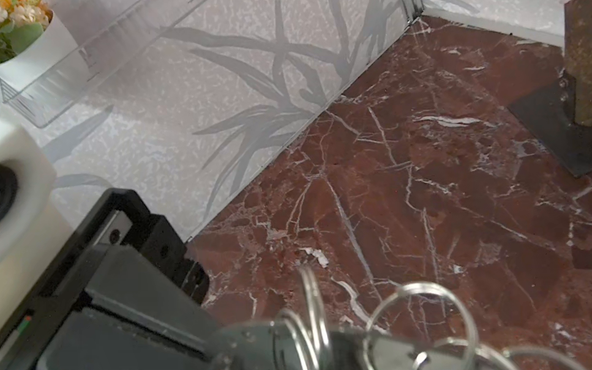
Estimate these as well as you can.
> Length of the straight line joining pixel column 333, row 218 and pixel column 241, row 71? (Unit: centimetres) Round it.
30 centimetres
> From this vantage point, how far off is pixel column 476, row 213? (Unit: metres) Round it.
0.54 metres
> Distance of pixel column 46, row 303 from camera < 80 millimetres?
no
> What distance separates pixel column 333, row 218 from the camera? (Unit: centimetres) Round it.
64 centimetres
